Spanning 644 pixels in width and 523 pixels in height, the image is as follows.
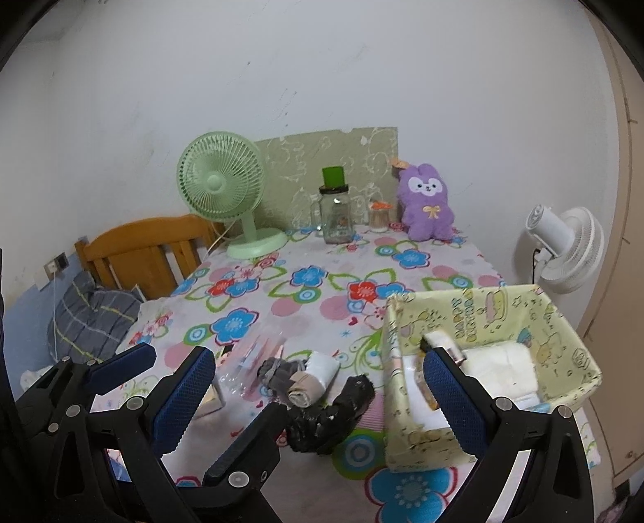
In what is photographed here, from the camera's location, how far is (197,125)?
0.64 m

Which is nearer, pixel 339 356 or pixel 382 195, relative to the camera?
pixel 339 356

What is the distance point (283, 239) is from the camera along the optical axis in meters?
0.67

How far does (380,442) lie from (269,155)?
0.71 m

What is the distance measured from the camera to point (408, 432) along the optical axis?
0.392 ft

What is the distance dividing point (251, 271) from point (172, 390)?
0.49m

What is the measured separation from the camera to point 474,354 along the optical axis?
0.777ft

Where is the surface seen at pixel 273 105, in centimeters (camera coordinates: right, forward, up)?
(-13.3, 60.6, 43.9)

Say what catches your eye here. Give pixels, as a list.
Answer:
- white fan (564, 251)

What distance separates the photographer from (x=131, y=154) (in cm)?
67.9

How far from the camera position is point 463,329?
0.25 metres

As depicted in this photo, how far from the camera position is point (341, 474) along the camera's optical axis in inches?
6.66

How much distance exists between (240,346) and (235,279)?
0.25 m

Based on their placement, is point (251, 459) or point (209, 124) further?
point (209, 124)

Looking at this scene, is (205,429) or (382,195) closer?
(205,429)

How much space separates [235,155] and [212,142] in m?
0.06

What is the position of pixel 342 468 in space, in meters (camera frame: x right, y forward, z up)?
(0.020, 0.175, -0.189)

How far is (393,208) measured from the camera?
0.71m
